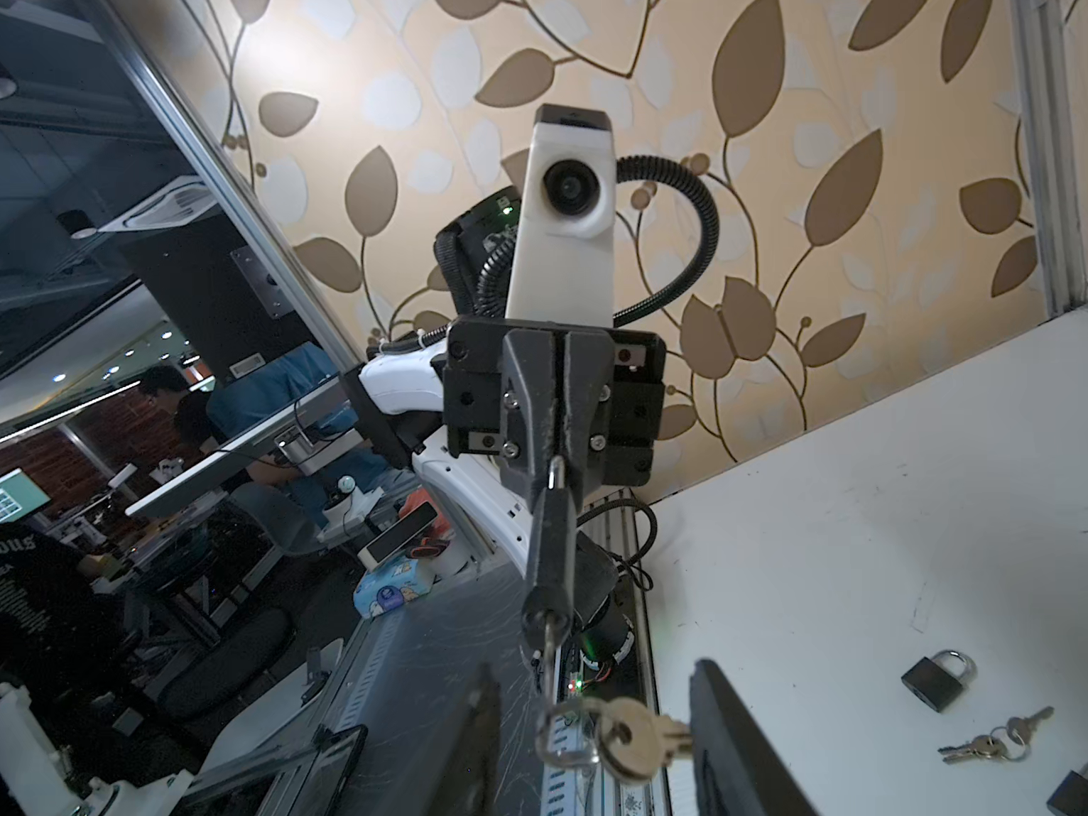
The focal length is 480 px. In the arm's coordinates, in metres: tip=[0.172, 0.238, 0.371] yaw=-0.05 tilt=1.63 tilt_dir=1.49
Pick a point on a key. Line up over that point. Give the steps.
Key: at (983, 747)
Spot straight below the gripper: below the picture
Error right in the picture ≈ 0.146 m
Error up in the picture ≈ 0.162 m
Picture right, in the arm's axes = (cos(yaw), sin(yaw)) = (cos(-0.05), sin(-0.05)) = (0.999, -0.050)
Picture up, in the arm's axes = (-sin(yaw), cos(yaw)) = (0.050, 0.999)
Move = error right × picture right + error up × picture up = 0.146 × (0.999, -0.050) + 0.162 × (0.050, 0.999) = (0.154, 0.155) m
New position = tip + move = (0.172, 0.238) + (0.154, 0.155) = (0.326, 0.393) m
Distance to move = √(0.154² + 0.155²) = 0.218 m
Lined up to begin with (within 0.02 m)? 0.218 ≥ 0.02, so no
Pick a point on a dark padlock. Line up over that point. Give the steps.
Dark padlock: at (930, 682)
Spot straight below the gripper: below the picture
Error right in the picture ≈ 0.142 m
Error up in the picture ≈ 0.211 m
Picture right, in the arm's axes = (cos(yaw), sin(yaw)) = (cos(-0.05), sin(-0.05)) = (0.999, -0.050)
Picture up, in the arm's axes = (-sin(yaw), cos(yaw)) = (0.050, 0.999)
Move = error right × picture right + error up × picture up = 0.142 × (0.999, -0.050) + 0.211 × (0.050, 0.999) = (0.152, 0.204) m
New position = tip + move = (0.172, 0.238) + (0.152, 0.204) = (0.324, 0.442) m
Distance to move = √(0.152² + 0.204²) = 0.254 m
Lined up to begin with (within 0.02 m)? 0.254 ≥ 0.02, so no
